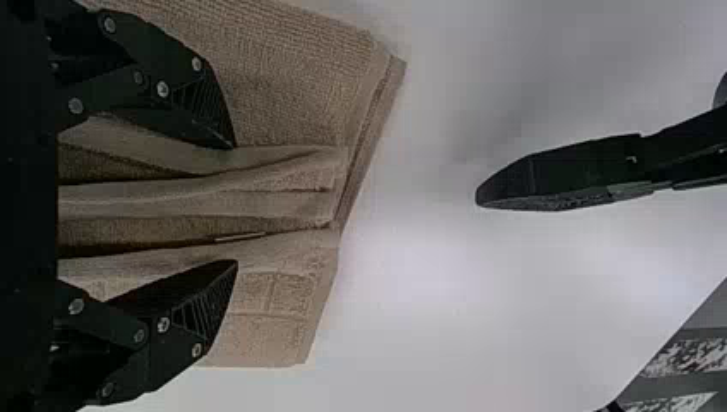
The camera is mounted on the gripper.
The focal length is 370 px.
The distance from the camera to the spot at (x=648, y=30) comes out to 25 centimetres.
From the lens, the spot at (x=510, y=112) is about 26 centimetres away.
The camera is separated from the spot at (x=647, y=380) by 275 centimetres.
The range from the camera to the spot at (x=184, y=172) is 21 centimetres.
The photo places the spot at (x=163, y=136) at a depth of 19 centimetres.
From where the picture was taken, the spot at (x=451, y=174) is about 27 centimetres away.
The distance from the camera to the spot at (x=666, y=284) is 43 centimetres.
